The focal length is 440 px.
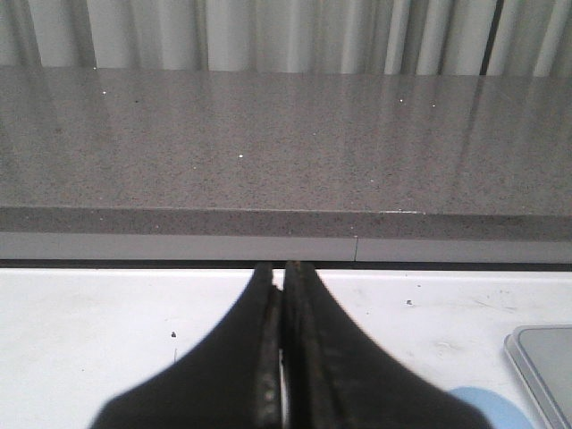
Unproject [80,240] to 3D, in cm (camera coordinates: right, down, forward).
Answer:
(-26.6, 6.0, 57.0)

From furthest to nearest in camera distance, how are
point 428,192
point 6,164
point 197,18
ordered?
1. point 197,18
2. point 6,164
3. point 428,192

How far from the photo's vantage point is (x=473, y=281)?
0.577 metres

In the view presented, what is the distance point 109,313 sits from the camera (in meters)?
0.518

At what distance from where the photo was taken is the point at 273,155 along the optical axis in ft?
2.239

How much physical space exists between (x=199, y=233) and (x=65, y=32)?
2.653ft

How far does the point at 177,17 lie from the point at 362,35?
45.1 centimetres

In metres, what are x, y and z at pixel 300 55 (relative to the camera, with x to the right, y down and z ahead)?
(0.035, -0.348, 1.101)

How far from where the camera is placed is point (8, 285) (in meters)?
0.556

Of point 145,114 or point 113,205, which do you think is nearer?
point 113,205

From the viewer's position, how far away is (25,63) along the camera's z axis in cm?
113.5

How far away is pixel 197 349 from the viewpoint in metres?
0.076

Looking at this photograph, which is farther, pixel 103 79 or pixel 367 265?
pixel 103 79

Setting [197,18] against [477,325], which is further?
[197,18]

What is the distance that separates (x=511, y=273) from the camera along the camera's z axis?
59.2 cm

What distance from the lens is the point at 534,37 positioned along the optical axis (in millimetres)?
1085

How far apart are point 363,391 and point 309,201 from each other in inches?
19.75

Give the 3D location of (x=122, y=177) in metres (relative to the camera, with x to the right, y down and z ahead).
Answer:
(-0.226, -0.024, 0.608)

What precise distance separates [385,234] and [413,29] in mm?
725

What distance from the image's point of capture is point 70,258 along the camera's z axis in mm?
587

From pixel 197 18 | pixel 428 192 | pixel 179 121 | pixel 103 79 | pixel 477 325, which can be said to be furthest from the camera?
pixel 197 18

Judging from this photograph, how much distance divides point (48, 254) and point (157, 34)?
0.696 m

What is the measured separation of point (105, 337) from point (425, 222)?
15.72 inches
